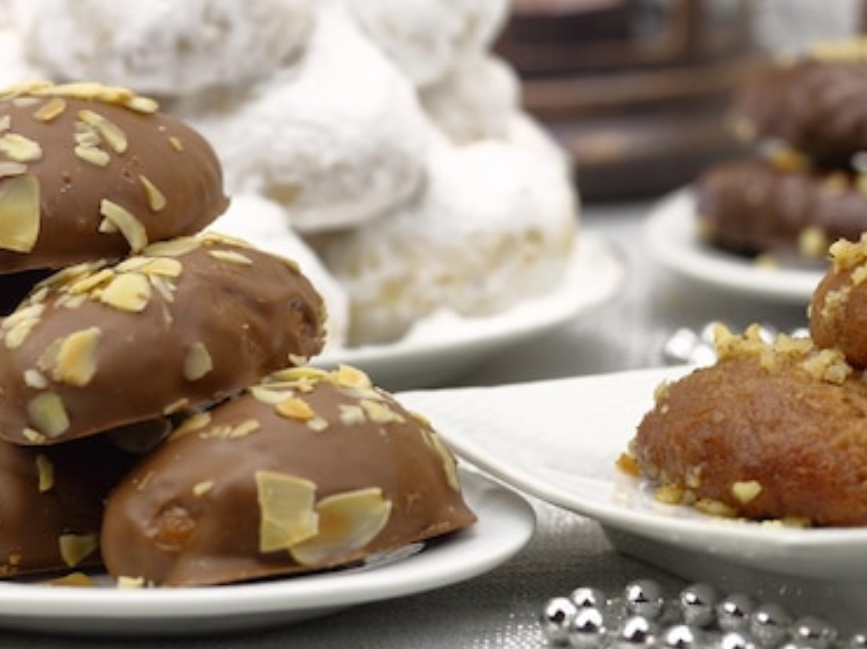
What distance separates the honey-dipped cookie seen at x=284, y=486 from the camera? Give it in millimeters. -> Depth: 506 mm.
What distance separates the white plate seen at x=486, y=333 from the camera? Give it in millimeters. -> Depth: 669 mm.
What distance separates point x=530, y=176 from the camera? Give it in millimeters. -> Depth: 707 mm.
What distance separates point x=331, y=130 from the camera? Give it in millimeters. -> Depth: 658 mm.
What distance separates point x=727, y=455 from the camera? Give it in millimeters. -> Depth: 520 mm.
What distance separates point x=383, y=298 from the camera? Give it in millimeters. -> Depth: 679 mm.
